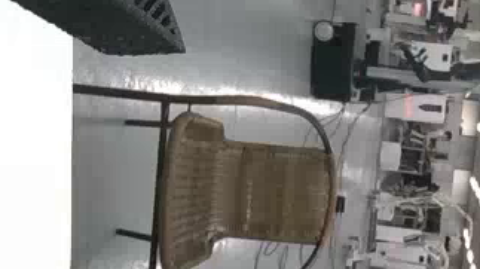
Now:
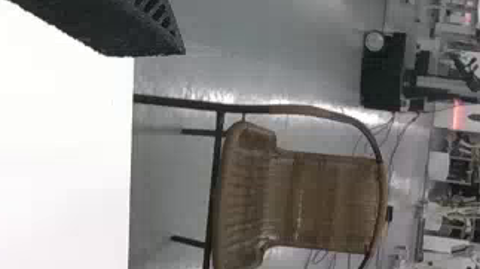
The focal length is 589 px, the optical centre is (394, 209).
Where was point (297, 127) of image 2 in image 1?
[246, 117]
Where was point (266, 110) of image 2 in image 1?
[213, 101]
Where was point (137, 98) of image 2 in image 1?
[77, 88]
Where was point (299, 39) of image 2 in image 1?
[246, 28]
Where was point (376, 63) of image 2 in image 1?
[326, 52]
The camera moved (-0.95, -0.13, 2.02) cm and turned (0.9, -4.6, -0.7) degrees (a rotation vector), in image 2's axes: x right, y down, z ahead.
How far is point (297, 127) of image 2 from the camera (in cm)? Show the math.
Match in image 1: (246, 117)
Lens distortion: small
Corrected for the turn = (246, 117) rotated by (-0.9, 4.6, 0.7) degrees = (297, 126)
Parallax in y = 126 − 127 = -1 px, too small to triangulate
Estimated depth ≈ 318.7 cm
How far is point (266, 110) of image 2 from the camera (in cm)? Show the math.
Match in image 1: (213, 101)
Lens distortion: small
Corrected for the turn = (213, 101) rotated by (-0.9, 4.6, 0.7) degrees = (265, 111)
Parallax in x = 265 − 266 = -1 px, too small to triangulate
Estimated depth ≈ 151.3 cm
